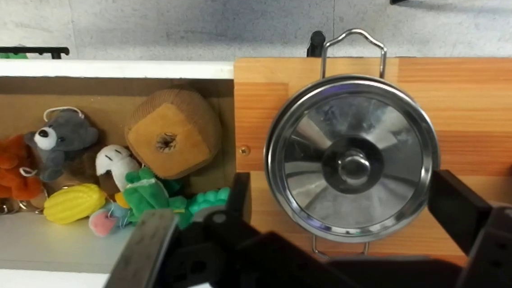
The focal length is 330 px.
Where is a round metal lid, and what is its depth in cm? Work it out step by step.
Position in the image: (361, 208)
Endpoints: (286, 212), (417, 104)
Size in pixels = √((417 − 286)² + (212 − 104)²) = 170 px
Actual size ≈ 10.3 cm
Depth = focal length × actual size ÷ size in pixels = 330 × 10.3 ÷ 170 = 20.0 cm
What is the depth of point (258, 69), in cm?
22.1
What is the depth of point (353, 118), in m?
0.20
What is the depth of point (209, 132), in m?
0.28
